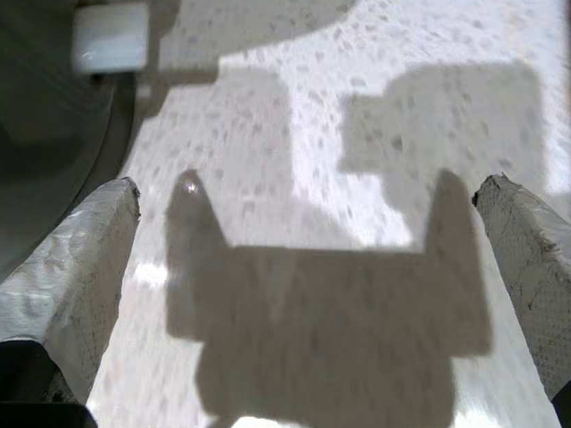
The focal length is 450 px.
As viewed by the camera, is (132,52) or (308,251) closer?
(132,52)

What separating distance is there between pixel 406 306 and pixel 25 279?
11.6 cm

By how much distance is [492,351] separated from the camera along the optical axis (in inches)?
5.87

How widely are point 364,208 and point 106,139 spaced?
9.8 cm

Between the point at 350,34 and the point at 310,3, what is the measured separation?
0.070 feet

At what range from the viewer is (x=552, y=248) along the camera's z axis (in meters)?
0.095

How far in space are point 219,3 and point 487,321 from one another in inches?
6.16

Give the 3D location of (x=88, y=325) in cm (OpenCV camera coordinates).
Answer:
(-4.0, 2.2, 8.8)

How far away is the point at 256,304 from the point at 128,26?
0.097 meters

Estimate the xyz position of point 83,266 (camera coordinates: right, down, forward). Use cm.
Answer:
(-4.1, 1.1, 8.9)

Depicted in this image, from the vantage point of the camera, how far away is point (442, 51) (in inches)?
6.67

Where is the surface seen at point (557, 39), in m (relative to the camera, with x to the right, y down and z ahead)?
(0.096, -0.062, 0.162)

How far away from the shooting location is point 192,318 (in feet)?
0.522

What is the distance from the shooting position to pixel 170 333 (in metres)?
0.159

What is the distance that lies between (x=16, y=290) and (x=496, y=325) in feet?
0.461

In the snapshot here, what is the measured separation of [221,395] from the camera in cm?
15.5

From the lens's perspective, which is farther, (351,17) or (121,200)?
(351,17)

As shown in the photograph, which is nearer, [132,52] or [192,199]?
[132,52]

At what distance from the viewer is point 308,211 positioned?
6.43 inches

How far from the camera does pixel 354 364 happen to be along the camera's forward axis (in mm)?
152

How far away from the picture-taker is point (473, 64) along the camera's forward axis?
16.7 cm
